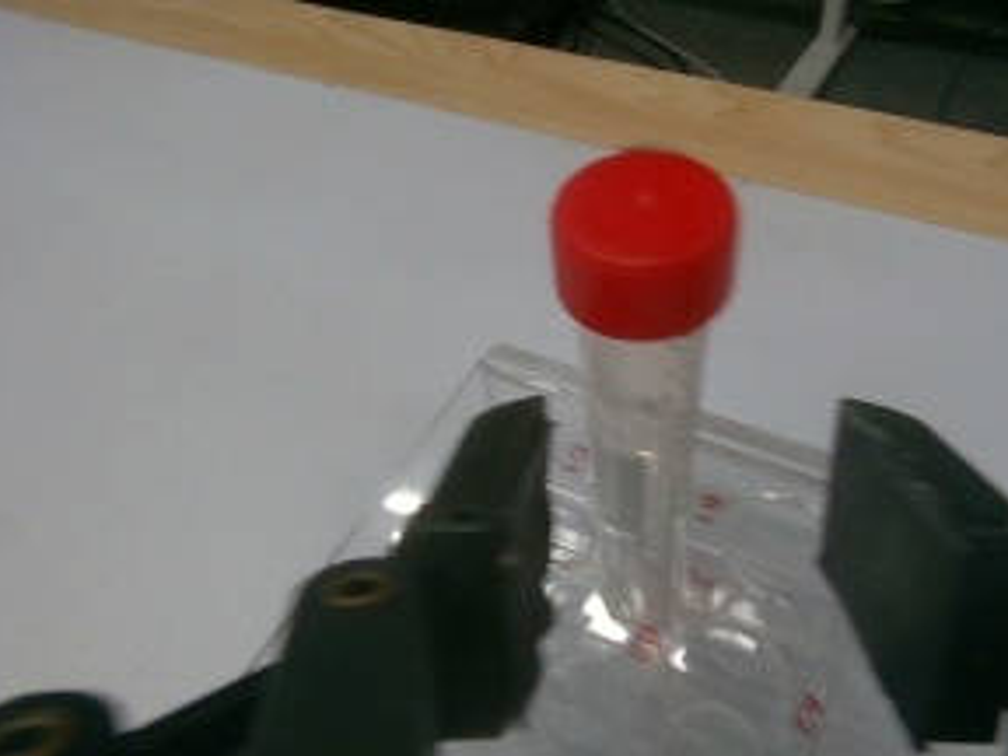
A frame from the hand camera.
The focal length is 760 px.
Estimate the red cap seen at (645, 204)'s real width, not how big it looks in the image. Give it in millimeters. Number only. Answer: 19
